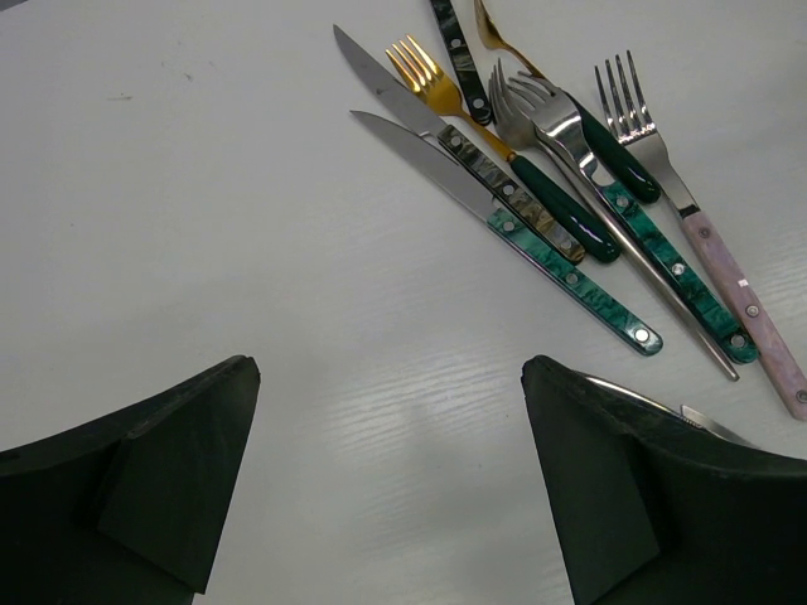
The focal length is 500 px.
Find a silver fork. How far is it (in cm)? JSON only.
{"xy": [634, 129], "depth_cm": 27.9}
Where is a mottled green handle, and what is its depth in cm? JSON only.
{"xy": [511, 230], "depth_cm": 28.0}
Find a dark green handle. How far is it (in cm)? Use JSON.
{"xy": [581, 223], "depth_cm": 26.9}
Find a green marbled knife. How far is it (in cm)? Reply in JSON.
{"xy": [424, 156], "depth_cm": 30.4}
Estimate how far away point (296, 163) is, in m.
0.324
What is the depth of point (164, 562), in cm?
9.4
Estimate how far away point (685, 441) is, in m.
0.080
